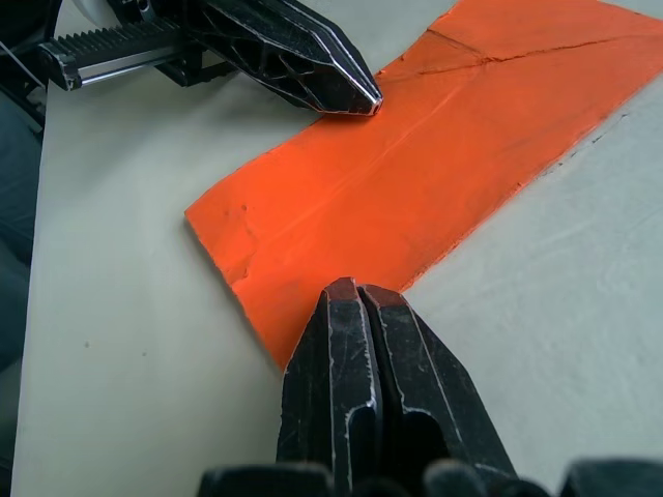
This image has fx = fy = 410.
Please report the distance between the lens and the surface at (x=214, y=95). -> 179 mm
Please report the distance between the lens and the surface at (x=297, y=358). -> 71 mm
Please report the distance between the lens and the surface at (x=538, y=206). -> 104 mm
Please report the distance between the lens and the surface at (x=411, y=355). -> 67 mm
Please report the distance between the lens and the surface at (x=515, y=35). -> 134 mm
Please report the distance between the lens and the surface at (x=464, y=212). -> 108 mm
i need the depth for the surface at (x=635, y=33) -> 123 mm
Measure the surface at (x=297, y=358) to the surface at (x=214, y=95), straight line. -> 145 mm
